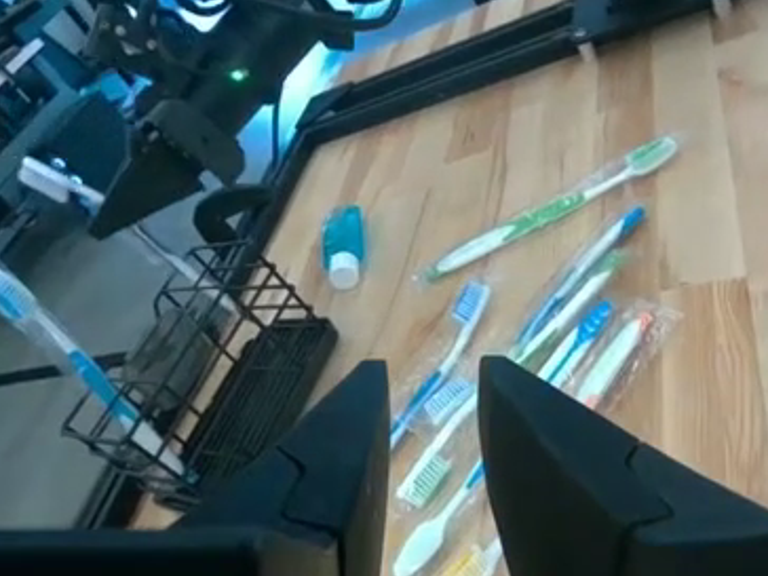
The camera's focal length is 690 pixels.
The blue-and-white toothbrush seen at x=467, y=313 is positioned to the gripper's right.
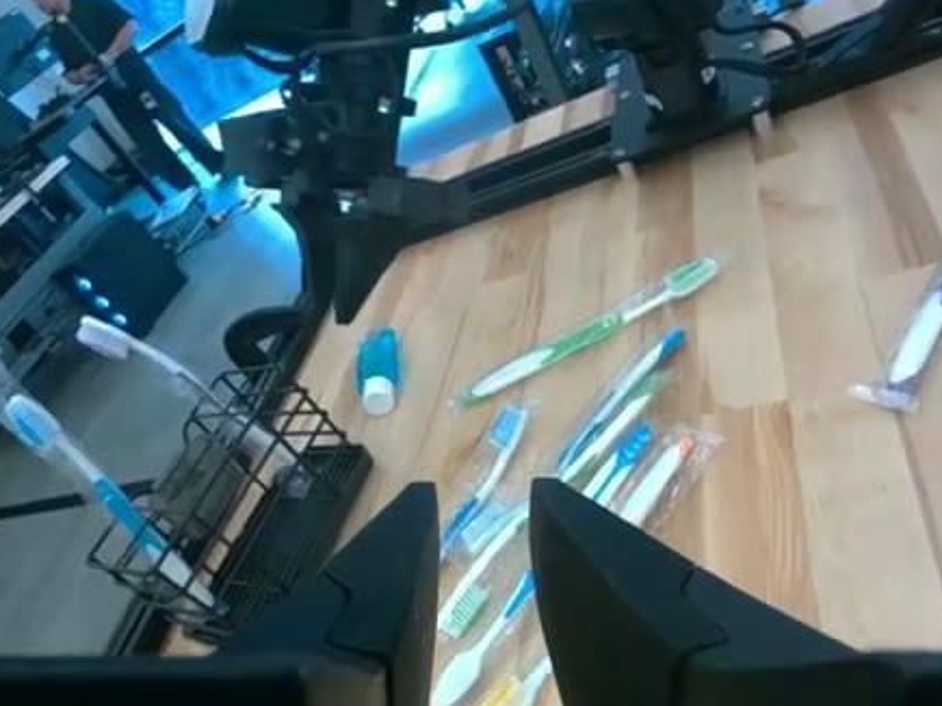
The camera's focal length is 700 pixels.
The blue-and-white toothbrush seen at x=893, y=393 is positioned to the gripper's right.
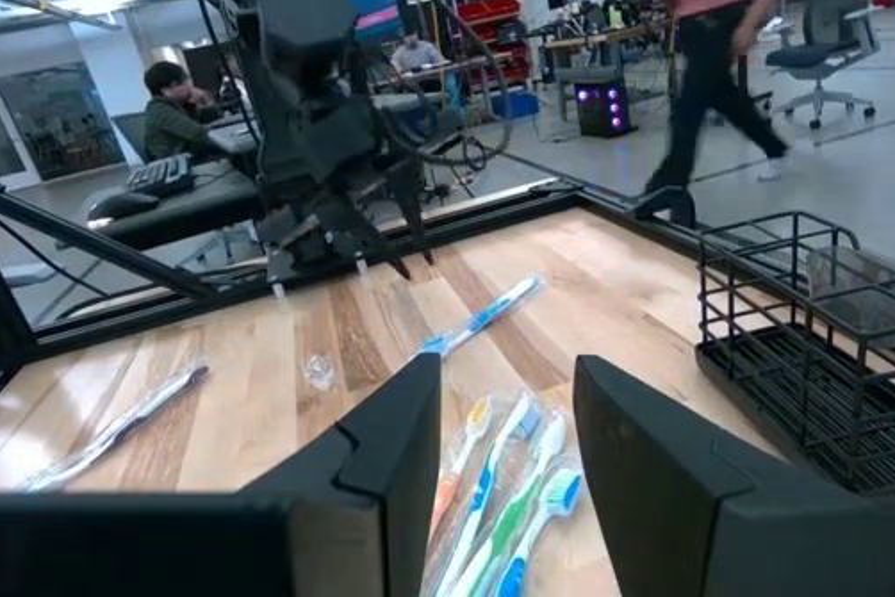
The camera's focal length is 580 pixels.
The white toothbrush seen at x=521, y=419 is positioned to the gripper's right.
